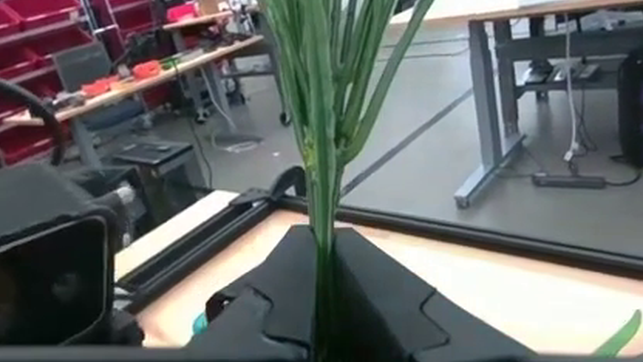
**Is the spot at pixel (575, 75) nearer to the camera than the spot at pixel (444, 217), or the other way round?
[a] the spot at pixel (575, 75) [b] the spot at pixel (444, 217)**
b

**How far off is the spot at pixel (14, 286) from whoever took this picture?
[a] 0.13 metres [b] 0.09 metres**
a

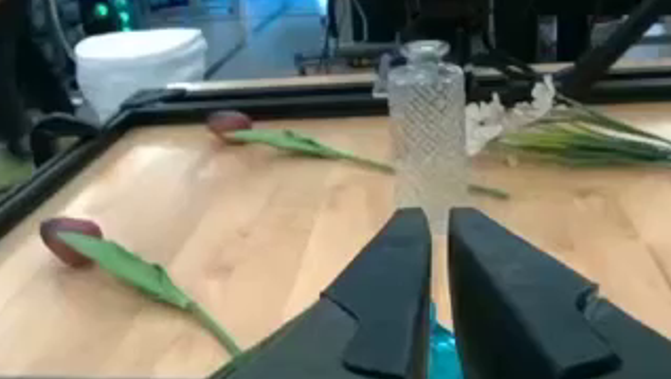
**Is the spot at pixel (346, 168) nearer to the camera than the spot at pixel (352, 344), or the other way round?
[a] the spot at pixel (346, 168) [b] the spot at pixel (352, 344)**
b

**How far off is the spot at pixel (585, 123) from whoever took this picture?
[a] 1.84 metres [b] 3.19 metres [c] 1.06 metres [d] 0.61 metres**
d

